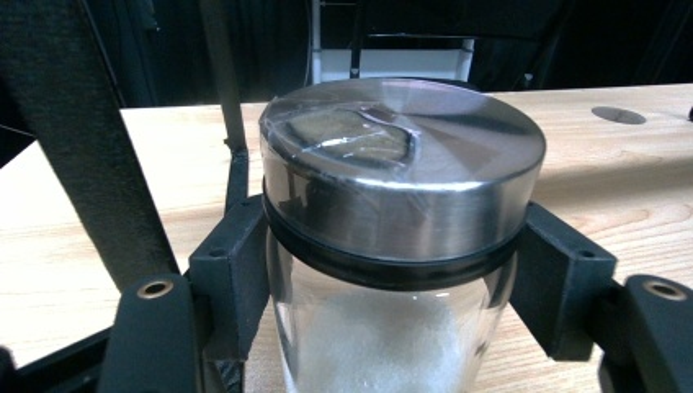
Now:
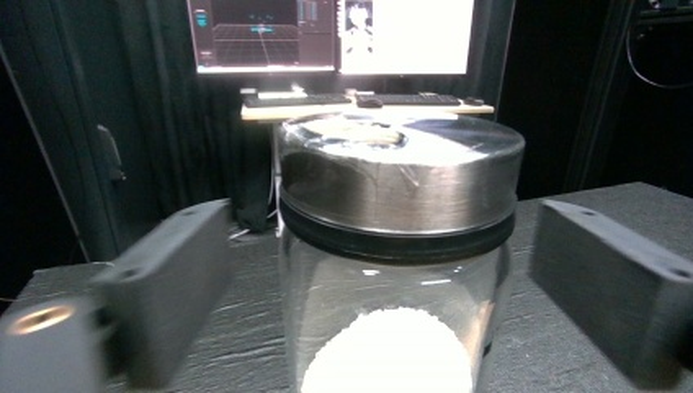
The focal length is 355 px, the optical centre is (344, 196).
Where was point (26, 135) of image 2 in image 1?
out of view
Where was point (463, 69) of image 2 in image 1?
out of view
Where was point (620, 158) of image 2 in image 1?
out of view
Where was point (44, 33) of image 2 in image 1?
out of view
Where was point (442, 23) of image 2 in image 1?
out of view
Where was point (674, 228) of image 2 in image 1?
out of view
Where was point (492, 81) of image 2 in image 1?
out of view
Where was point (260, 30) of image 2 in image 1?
out of view
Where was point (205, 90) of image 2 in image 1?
out of view
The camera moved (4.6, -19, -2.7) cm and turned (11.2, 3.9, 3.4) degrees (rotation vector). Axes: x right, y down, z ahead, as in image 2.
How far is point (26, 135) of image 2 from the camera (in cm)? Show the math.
Match in image 1: out of view, so can't triangulate
Depth by eye: about 102.5 cm
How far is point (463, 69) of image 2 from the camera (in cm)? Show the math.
Match in image 1: out of view, so can't triangulate
Depth by eye: about 176.5 cm
